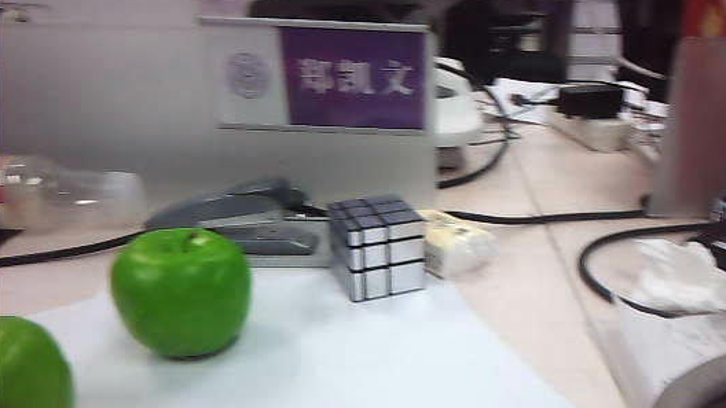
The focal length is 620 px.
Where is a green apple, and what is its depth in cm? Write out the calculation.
Position in the image: (180, 279)
Edges: (180, 228), (180, 356)
Apparent size = 356 - 228 = 128 px
True size: about 7.8 cm
Depth = focal length * true size / apparent size = 620 * 7.8 / 128 = 37.8 cm
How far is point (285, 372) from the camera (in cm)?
38.2
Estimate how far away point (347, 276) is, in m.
0.460
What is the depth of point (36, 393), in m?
0.285
